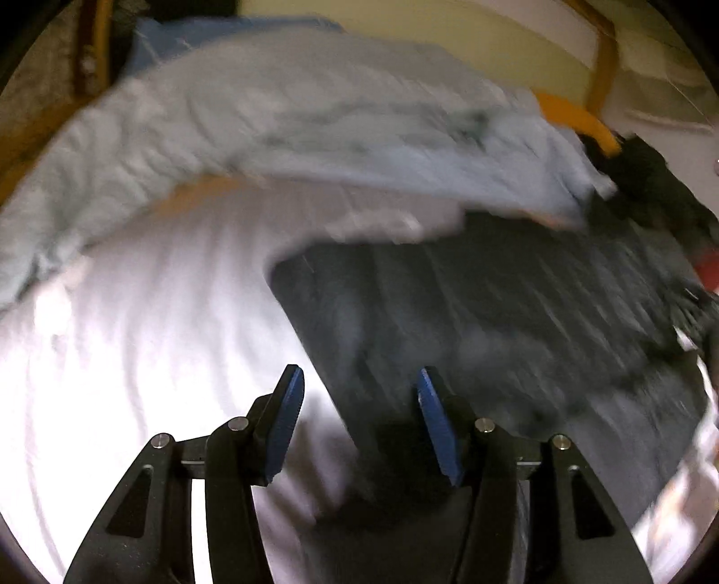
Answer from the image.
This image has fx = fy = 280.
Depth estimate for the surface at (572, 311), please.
23.4 centimeters
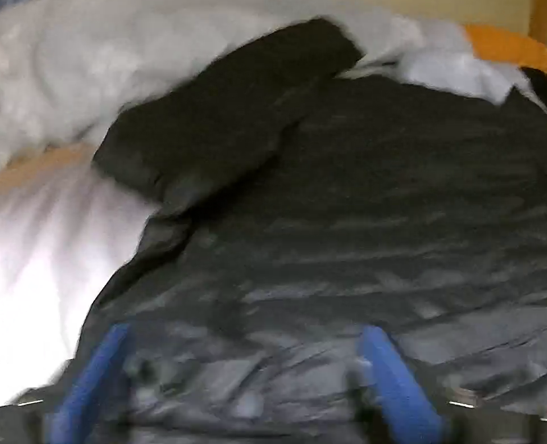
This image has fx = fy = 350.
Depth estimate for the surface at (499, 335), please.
19.9 centimeters
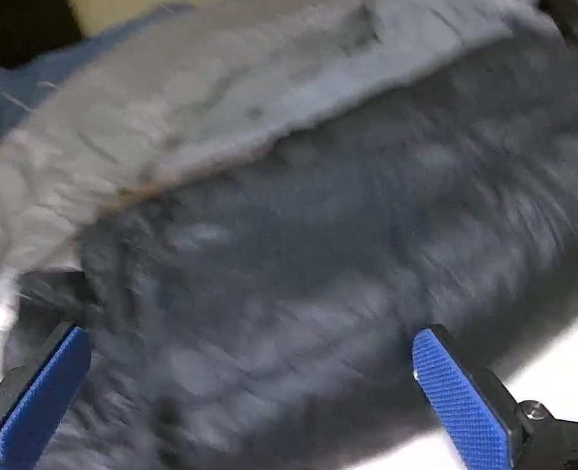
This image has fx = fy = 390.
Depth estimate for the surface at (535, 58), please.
26.5 centimeters
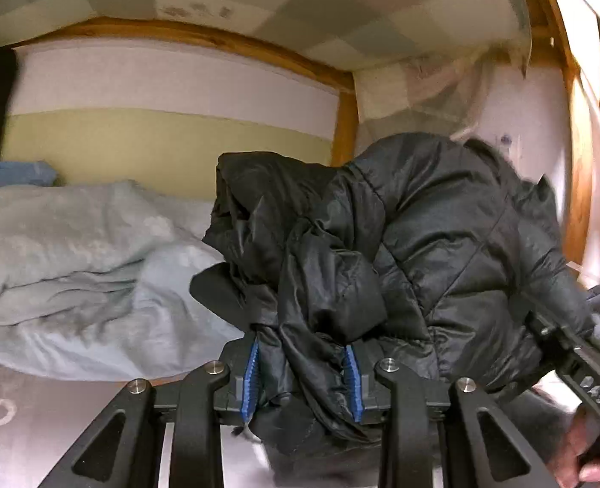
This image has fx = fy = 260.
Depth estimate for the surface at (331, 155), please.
121.6 centimeters
